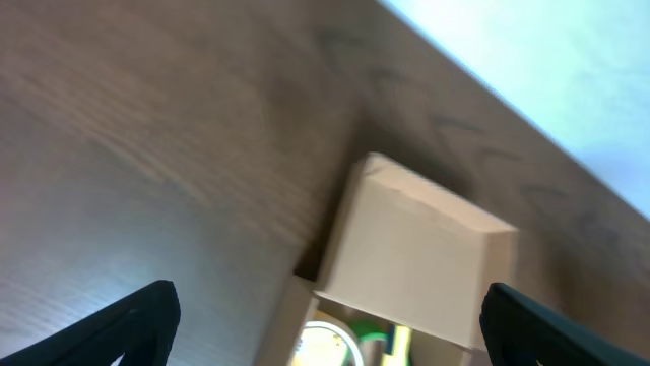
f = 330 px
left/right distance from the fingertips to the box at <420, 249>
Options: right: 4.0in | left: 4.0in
right: 4.0in

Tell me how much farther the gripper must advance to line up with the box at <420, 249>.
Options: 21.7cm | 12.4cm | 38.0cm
21.7cm

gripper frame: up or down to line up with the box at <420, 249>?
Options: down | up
down

